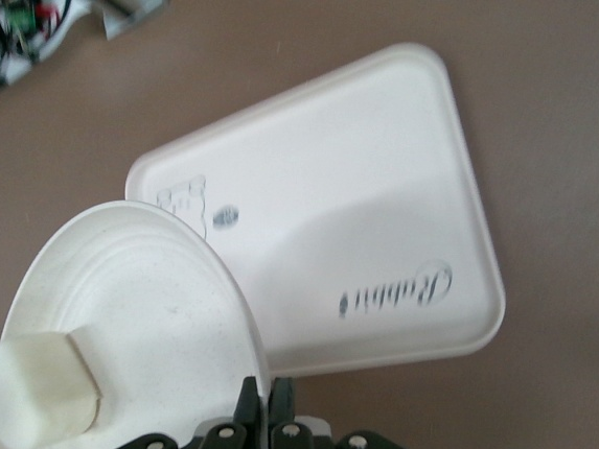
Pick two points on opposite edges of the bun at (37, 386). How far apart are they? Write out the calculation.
Physical size ~ 6.2 cm
Endpoints: (22, 335), (55, 442)
Size in the image = sqrt((55 - 22)**2 + (442 - 335)**2) = 112 px
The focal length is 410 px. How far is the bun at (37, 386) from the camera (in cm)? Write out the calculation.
Depth = focal length * physical size / size in the image = 410 * 6.2 / 112 = 22.7 cm
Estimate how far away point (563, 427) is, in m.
0.25
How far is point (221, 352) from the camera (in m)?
0.19
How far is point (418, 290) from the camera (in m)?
0.29
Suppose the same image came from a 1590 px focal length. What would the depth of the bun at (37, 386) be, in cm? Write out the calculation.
Depth = focal length * physical size / size in the image = 1590 * 6.2 / 112 = 88.0 cm
